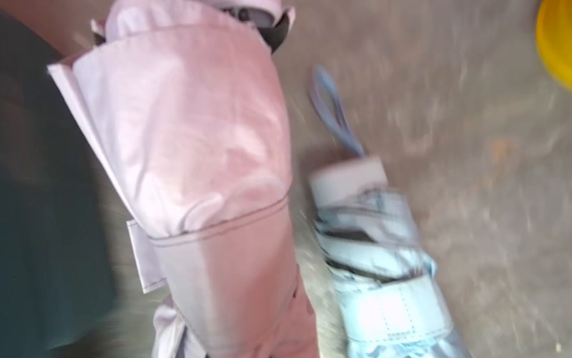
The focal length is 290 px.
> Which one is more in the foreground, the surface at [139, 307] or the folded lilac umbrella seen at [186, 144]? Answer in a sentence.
Comparing the surface at [139, 307] with the folded lilac umbrella seen at [186, 144], the nearer to the camera is the folded lilac umbrella seen at [186, 144].
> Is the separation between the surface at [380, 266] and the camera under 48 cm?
yes
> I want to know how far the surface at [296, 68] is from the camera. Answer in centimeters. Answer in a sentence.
The surface at [296, 68] is at a depth of 25 cm.
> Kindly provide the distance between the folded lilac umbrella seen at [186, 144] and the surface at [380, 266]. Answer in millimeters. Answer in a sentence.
From the folded lilac umbrella seen at [186, 144] to the surface at [380, 266] it is 156 mm.
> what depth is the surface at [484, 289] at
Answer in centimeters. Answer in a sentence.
Looking through the camera, the surface at [484, 289] is about 24 cm away.
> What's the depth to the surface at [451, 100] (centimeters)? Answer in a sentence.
The surface at [451, 100] lies at roughly 25 cm from the camera.
